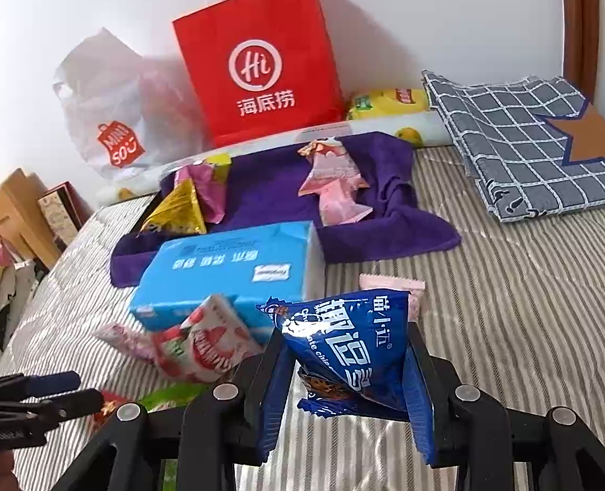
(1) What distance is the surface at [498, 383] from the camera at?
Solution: 0.176 meters
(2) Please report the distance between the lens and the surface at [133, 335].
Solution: 0.257 meters
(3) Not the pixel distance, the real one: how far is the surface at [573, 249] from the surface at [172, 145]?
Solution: 0.594 meters
